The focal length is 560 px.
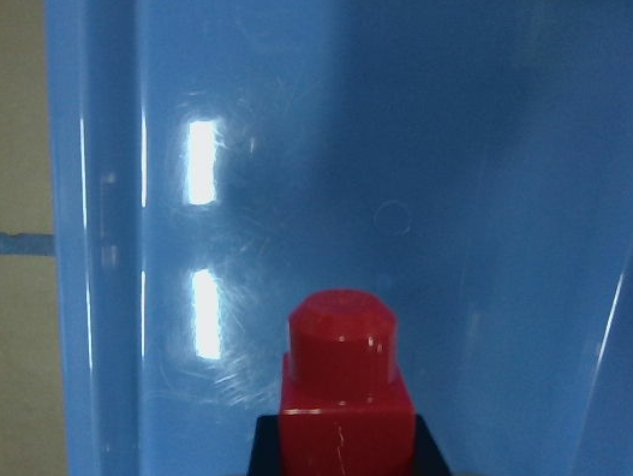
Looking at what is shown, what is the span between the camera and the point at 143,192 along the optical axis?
8.98 inches

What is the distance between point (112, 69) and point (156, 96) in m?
0.021

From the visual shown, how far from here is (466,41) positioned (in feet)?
0.721

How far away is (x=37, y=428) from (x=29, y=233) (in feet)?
0.316

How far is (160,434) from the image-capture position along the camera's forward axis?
0.261 meters

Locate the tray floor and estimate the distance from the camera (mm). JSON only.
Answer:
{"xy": [451, 198], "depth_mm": 237}

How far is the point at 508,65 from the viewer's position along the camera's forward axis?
0.733 feet

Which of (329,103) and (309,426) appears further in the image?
(329,103)

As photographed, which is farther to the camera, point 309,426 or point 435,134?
point 435,134

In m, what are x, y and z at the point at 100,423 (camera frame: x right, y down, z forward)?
(-0.090, 0.078, 0.228)

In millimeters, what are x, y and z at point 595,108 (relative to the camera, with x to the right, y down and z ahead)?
(112, -52, 230)

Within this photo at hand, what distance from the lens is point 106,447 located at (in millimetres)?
236

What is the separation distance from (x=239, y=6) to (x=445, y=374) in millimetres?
182

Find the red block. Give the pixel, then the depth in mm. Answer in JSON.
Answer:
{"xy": [341, 403], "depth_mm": 133}

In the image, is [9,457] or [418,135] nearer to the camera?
[418,135]

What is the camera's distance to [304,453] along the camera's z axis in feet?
0.429

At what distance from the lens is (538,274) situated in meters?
0.249

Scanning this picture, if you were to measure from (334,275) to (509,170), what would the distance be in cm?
8.6

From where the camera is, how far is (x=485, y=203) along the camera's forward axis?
0.783ft
